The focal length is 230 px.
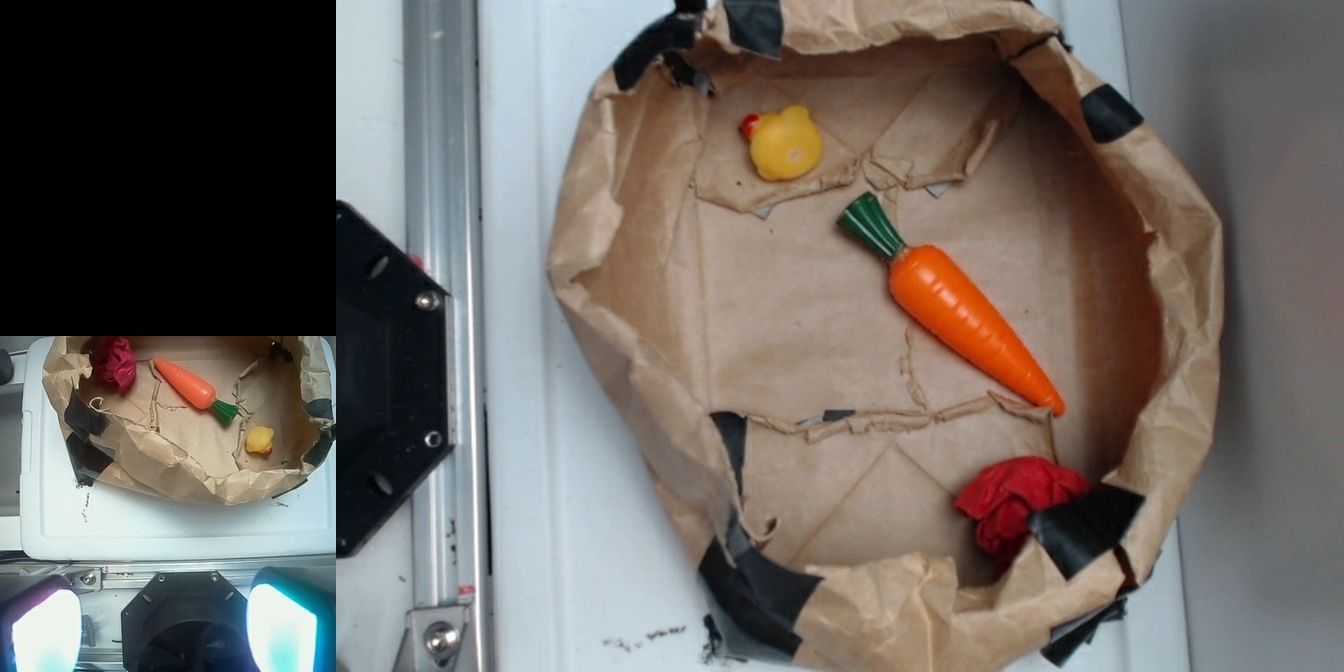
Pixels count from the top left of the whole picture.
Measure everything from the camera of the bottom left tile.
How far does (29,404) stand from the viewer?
29.9 centimetres

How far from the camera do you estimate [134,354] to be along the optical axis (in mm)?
290

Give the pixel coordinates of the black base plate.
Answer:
(181,616)

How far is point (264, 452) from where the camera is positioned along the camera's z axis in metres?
0.273

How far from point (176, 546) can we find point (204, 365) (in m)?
0.235

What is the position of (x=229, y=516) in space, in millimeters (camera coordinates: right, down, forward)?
(77, 15, 289)

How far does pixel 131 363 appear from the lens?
260 mm

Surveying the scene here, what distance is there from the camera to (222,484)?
0.612ft

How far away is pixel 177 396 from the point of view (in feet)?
0.960

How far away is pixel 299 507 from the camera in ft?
0.952

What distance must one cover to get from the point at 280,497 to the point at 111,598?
9.74 inches

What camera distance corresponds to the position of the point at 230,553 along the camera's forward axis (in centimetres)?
28.6

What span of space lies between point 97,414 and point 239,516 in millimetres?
201

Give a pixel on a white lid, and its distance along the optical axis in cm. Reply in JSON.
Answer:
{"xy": [174, 526], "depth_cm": 28.8}

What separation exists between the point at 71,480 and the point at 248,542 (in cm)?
23.8

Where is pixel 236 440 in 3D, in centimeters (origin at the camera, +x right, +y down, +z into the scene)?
(8.6, -8.0, 29.4)
